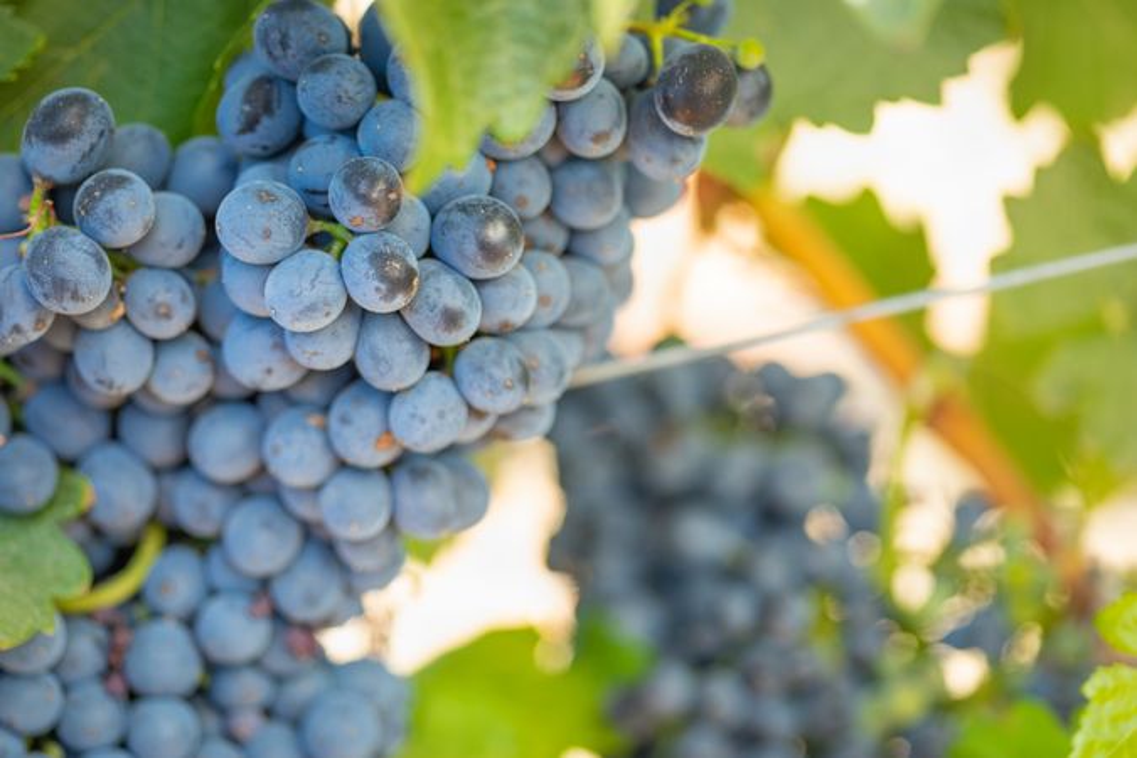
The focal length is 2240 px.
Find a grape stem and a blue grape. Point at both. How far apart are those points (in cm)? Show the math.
Grape stem: at (122, 578), depth ≈ 34.2 cm
Blue grape: at (68, 135), depth ≈ 31.2 cm
Difference across the image ≈ 6.4 cm
Depth difference = 34.2 − 31.2 = 3.0 cm
Distance = √(difference across the image² + depth difference²) = √(6.4² + 3.0²) = 7.1 cm
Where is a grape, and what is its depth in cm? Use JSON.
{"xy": [120, 491], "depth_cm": 33.5}
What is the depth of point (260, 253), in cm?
30.3
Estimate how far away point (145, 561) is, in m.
0.344
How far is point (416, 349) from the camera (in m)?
0.313
